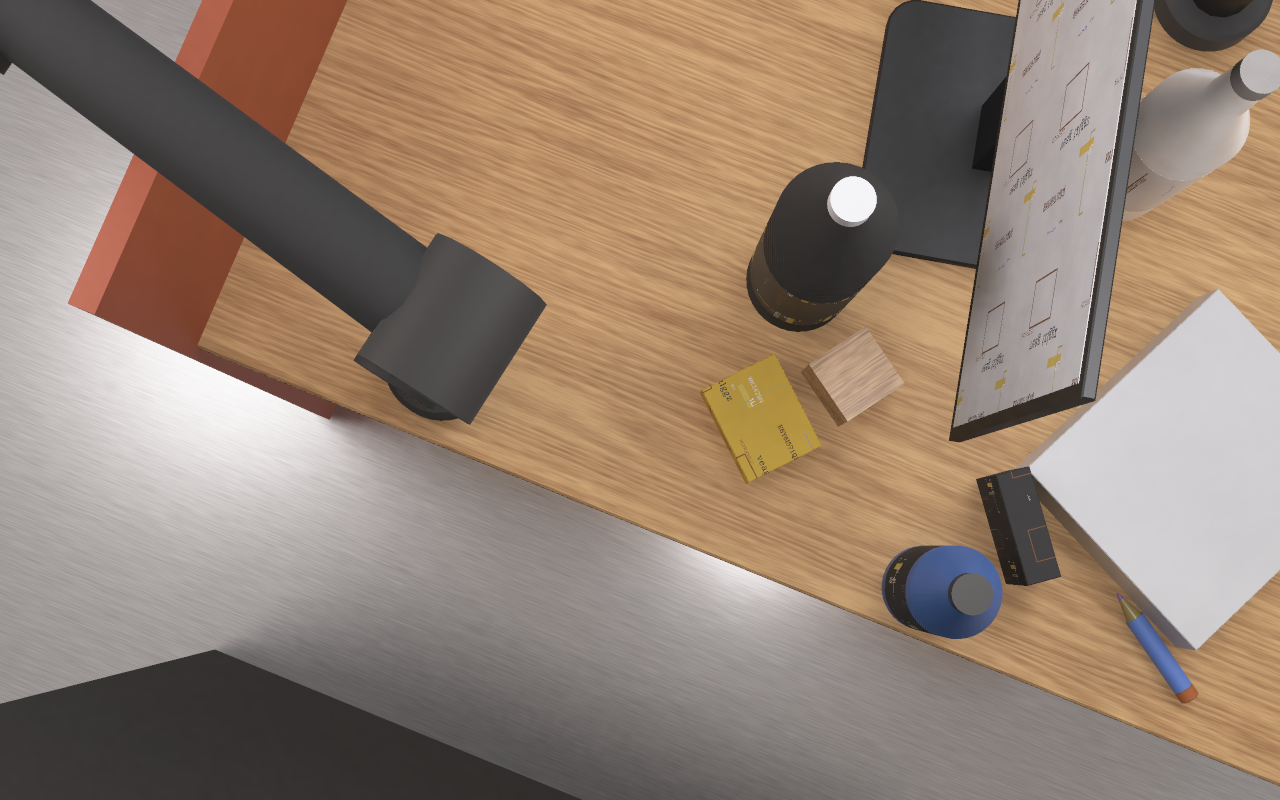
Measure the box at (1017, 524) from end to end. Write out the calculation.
Actual size ≈ 9.0 cm
Opposite edges: (1002, 472), (1034, 583)
Apparent size = √((1034 - 1002)² + (583 - 472)²) = 116 px
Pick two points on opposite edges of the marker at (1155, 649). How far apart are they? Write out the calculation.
Actual size ≈ 10.4 cm
Opposite edges: (1117, 593), (1191, 700)
Apparent size = √((1191 - 1117)² + (700 - 593)²) = 130 px
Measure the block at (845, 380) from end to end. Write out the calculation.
Actual size ≈ 6.4 cm
Opposite edges: (819, 398), (884, 355)
Apparent size = √((884 - 819)² + (398 - 355)²) = 78 px
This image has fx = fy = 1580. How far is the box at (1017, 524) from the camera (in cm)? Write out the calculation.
Depth = focal length · actual size / apparent size = 1580 · 9.0 / 116 = 122.6 cm
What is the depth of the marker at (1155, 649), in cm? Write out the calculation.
Depth = focal length · actual size / apparent size = 1580 · 10.4 / 130 = 126.4 cm
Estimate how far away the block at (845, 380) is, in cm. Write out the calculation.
Depth = focal length · actual size / apparent size = 1580 · 6.4 / 78 = 129.6 cm
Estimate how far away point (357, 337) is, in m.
1.322
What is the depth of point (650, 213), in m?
1.336
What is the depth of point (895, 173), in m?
1.332
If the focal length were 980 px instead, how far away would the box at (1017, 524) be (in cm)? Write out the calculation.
Depth = focal length · actual size / apparent size = 980 · 9.0 / 116 = 76.0 cm
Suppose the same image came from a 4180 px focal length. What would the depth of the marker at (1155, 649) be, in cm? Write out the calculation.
Depth = focal length · actual size / apparent size = 4180 · 10.4 / 130 = 334.4 cm
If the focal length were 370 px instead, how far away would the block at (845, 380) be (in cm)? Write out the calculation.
Depth = focal length · actual size / apparent size = 370 · 6.4 / 78 = 30.4 cm
